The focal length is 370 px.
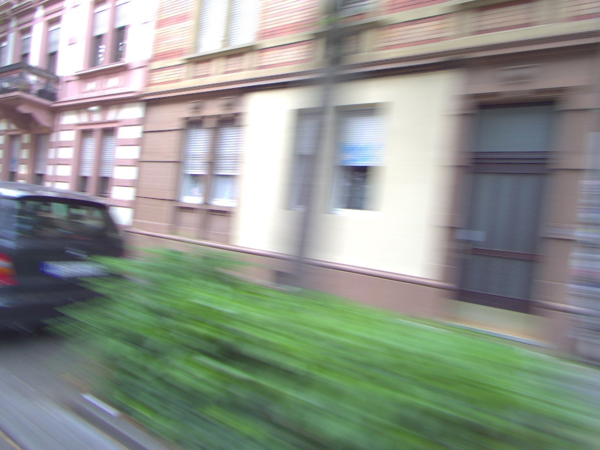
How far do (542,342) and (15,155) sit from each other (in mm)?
17178

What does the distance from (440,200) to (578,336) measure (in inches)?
97.5

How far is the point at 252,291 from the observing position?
7005mm

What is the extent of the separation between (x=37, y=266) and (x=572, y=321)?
6.15 m

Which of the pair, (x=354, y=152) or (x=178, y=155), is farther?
(x=178, y=155)

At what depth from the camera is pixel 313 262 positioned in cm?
272

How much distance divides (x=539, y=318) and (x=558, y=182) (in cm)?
185

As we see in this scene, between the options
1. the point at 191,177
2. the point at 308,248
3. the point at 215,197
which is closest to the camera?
the point at 308,248

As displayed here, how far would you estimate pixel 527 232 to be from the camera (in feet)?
17.6

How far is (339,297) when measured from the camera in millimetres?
6440

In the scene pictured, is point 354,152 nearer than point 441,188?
No

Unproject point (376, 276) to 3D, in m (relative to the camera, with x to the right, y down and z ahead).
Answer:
(1.28, 0.82, 6.11)

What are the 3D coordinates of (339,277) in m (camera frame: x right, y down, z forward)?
(0.69, 0.89, 6.46)

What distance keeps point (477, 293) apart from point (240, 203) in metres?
4.81

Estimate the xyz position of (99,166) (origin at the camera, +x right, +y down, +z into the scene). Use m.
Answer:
(-5.84, -1.63, 10.93)

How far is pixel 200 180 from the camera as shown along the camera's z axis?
29.9ft

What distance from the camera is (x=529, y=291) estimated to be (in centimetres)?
525

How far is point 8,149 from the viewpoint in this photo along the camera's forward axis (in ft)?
46.5

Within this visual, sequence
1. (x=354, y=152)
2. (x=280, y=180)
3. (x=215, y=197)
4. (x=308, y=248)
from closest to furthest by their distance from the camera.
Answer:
(x=308, y=248), (x=354, y=152), (x=280, y=180), (x=215, y=197)

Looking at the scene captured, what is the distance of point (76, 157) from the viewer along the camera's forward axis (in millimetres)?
11416

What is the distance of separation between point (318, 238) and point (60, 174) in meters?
11.9

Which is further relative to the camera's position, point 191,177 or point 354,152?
point 191,177

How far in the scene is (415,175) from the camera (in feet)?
19.6
